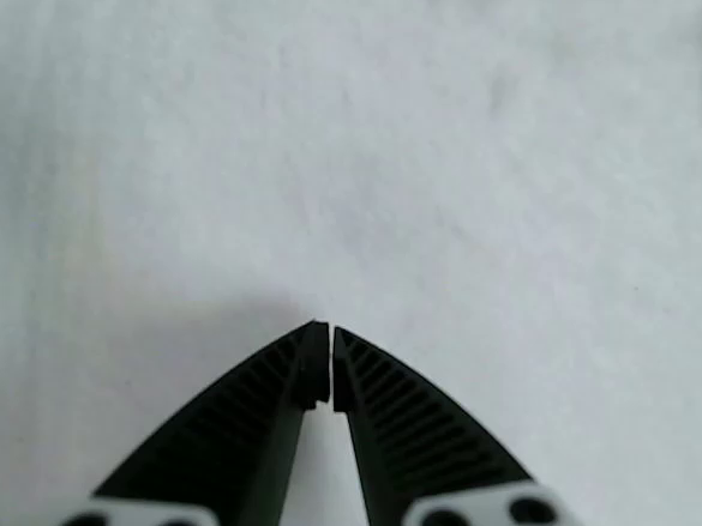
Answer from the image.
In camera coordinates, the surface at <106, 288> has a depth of 15 centimeters.
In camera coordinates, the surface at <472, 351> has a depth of 14 centimeters.
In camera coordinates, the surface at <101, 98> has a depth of 15 centimeters.
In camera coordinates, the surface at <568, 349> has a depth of 13 centimeters.
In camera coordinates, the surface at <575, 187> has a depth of 14 centimeters.
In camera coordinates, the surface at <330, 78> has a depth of 15 centimeters.
